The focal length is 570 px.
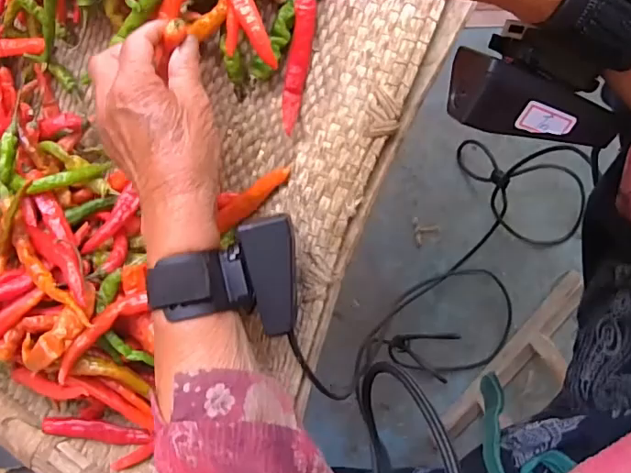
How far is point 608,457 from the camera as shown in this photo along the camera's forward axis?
0.24 meters

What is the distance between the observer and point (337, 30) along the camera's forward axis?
1.197 ft

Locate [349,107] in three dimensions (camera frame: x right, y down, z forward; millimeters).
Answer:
(22, -83, 358)

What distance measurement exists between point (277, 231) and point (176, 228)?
0.06 meters

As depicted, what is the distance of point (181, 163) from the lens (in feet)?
1.02

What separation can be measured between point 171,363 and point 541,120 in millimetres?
225

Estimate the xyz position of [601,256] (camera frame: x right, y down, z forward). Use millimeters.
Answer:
(190, 10, 342)

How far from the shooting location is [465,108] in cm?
20.2

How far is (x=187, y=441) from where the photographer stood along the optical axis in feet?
0.91

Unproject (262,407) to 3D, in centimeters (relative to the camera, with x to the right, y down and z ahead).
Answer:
(-3.0, 9.6, 30.6)

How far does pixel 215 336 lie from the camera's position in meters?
0.31

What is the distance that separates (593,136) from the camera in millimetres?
212

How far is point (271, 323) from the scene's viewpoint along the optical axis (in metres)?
0.33

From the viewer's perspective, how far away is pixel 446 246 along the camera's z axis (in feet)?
2.31
